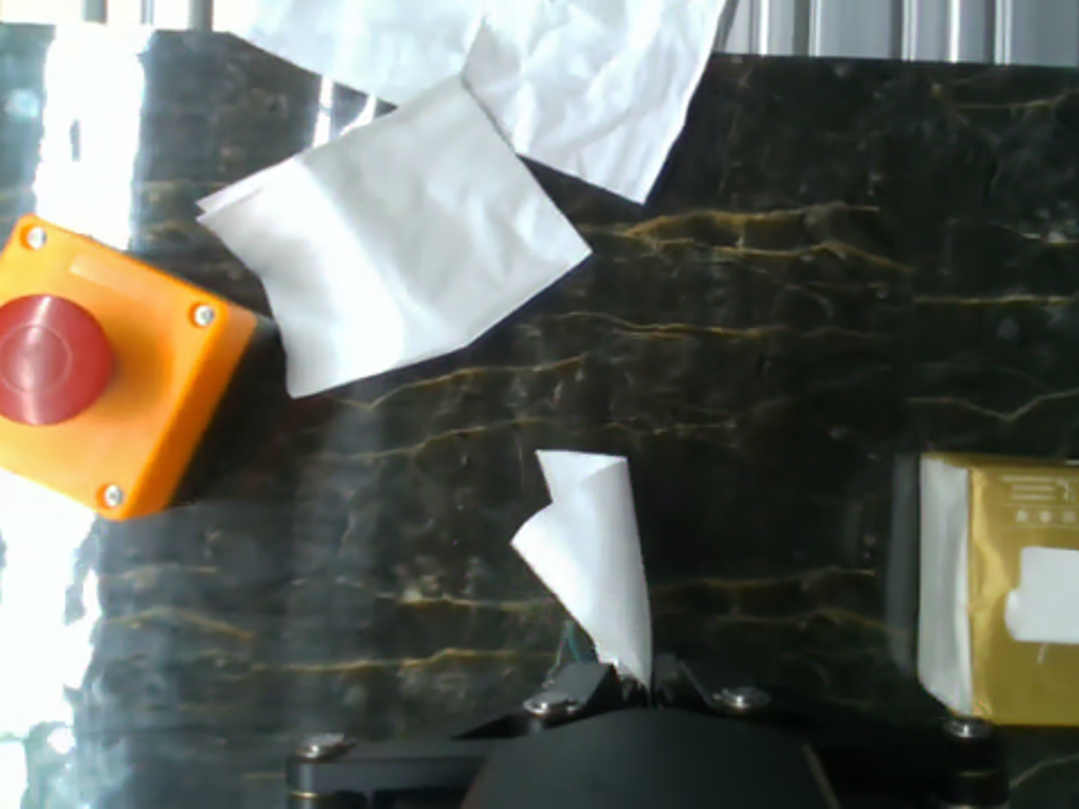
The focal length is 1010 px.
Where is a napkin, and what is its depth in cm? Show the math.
Pixel: (401, 234)
Opposite edges: (270, 305), (530, 175)
Size in pixels = √((530 − 270)² + (305 − 175)²) = 291 px
Physical size ≈ 11.1 cm
Distance = focal length × physical size / size in pixels = 1010 × 11.1 / 291 = 38.5 cm
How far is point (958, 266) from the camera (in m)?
0.417
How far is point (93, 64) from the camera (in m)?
0.392
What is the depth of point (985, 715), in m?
0.356
